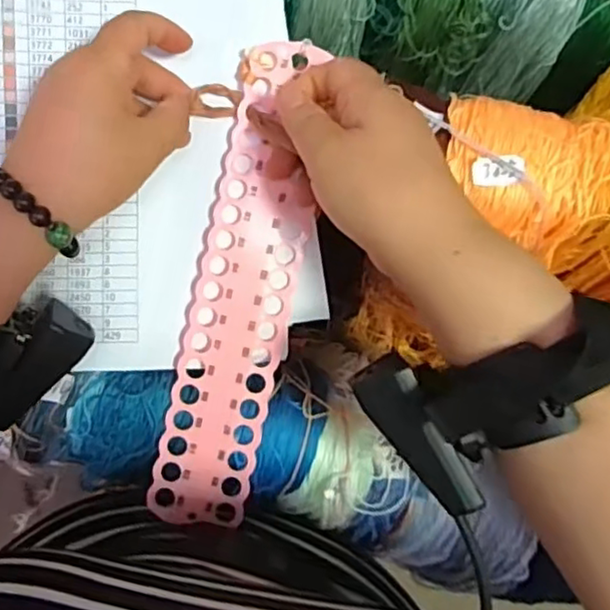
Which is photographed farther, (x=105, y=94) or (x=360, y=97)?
(x=360, y=97)

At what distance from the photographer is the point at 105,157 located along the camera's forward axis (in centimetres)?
28.7

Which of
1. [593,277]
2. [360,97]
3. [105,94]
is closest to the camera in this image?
[105,94]

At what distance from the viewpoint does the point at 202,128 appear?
36.6cm

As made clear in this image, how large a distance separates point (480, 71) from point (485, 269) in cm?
37.1

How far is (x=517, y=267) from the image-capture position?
293 mm

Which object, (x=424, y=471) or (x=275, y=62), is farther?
(x=275, y=62)

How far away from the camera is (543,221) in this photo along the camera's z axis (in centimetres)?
40.5

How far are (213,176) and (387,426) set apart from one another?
0.545 feet

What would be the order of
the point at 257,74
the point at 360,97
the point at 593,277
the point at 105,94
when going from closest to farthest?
the point at 105,94
the point at 360,97
the point at 257,74
the point at 593,277

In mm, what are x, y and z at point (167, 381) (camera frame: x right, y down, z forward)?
(-86, 44, 390)

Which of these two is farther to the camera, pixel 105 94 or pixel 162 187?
pixel 162 187

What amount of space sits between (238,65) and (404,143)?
0.126 meters

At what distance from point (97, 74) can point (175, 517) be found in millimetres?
264

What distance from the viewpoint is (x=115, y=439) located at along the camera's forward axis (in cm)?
39.2

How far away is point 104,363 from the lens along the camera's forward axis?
385 millimetres

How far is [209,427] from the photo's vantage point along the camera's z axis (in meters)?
0.394

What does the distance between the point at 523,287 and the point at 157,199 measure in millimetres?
202

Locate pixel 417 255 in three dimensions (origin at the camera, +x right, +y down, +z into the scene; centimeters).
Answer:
(4.5, -2.4, 29.1)

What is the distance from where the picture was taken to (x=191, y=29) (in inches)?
14.16

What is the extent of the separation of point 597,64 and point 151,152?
1.433ft

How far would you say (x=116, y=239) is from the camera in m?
0.371

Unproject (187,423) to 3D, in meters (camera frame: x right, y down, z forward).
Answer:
(-0.074, 0.068, 0.391)
